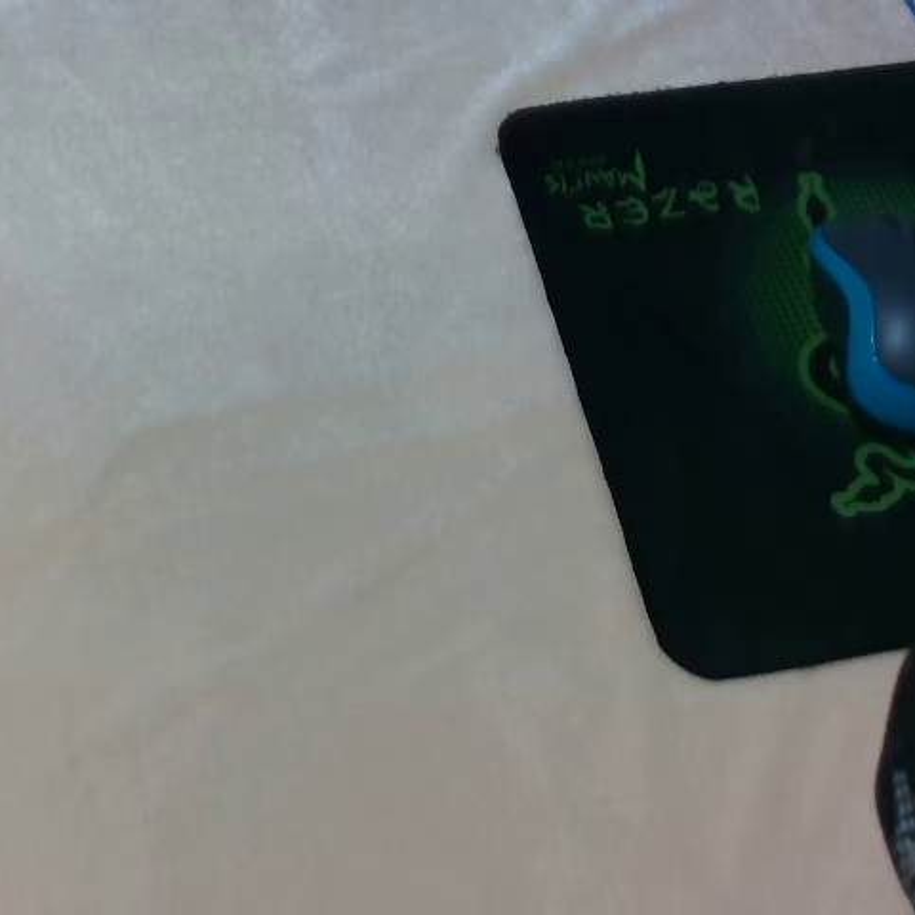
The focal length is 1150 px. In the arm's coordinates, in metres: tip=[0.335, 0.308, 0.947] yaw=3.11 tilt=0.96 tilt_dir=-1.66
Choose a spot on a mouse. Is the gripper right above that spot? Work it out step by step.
Mouse: pixel (902, 326)
Where the gripper would land: below the image
Offset right in the image ≈ 0.192 m
Offset up in the image ≈ 0.200 m
Image right, in the arm's axes = (cos(yaw), sin(yaw)) = (cos(3.11), sin(3.11)) = (-1.000, 0.032)
Image up, in the arm's axes = (-sin(yaw), cos(yaw)) = (-0.032, -1.000)
Move = offset right × image right + offset up × image up = 0.192 × (-1.000, 0.032) + 0.200 × (-0.032, -1.000) = (-0.198, -0.194) m
New position = tip + move = (0.335, 0.308) + (-0.198, -0.194) = (0.137, 0.114) m
Length of the move = √((-0.198)² + (-0.194)²) = 0.277 m
Lined up (within 0.02 m)? 0.277 ≥ 0.02, so no
